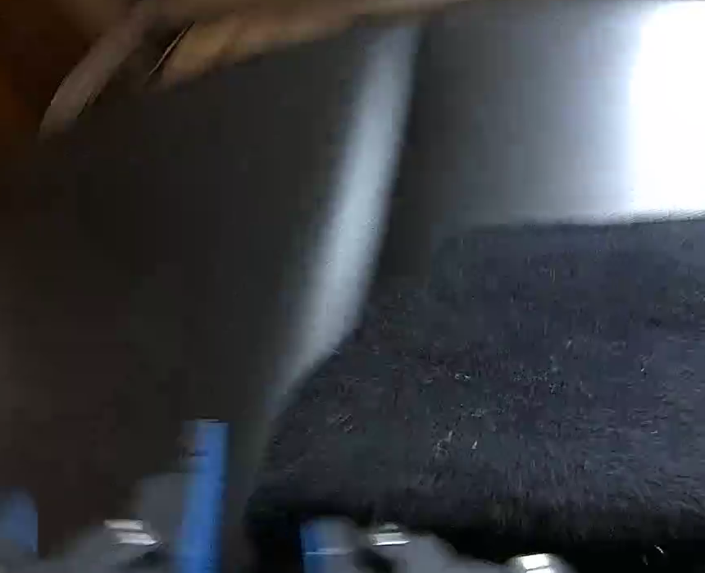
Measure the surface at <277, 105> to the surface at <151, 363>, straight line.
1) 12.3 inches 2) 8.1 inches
2)
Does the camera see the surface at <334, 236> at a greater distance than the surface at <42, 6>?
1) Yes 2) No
2)
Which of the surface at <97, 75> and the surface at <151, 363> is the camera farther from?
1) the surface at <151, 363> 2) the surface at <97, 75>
2)
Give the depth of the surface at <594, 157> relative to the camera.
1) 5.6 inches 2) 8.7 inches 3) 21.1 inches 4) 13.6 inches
2)
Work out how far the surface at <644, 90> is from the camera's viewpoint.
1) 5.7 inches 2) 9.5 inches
2)
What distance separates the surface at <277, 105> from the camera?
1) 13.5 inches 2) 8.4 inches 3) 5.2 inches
1)
